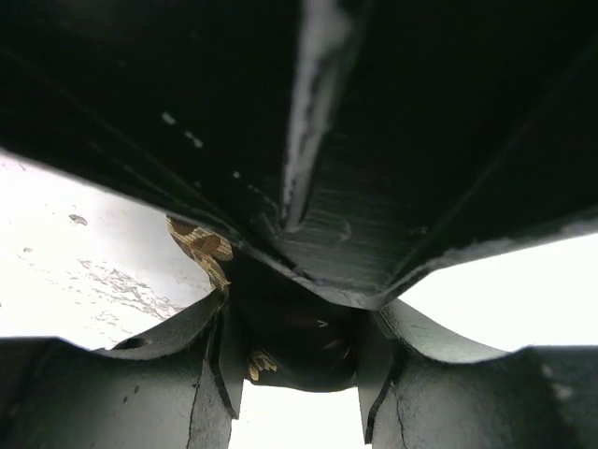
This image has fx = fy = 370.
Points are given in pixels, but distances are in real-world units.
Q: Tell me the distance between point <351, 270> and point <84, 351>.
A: Approx. 4.6 centimetres.
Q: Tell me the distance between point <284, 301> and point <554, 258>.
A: Approx. 13.3 centimetres.
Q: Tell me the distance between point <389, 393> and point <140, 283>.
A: Approx. 12.7 centimetres.
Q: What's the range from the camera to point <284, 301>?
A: Approx. 10.9 centimetres.
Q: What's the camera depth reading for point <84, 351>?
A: Approx. 4.0 centimetres.
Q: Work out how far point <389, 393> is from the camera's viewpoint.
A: Approx. 7.6 centimetres.
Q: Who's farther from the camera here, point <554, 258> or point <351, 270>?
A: Point <554, 258>.
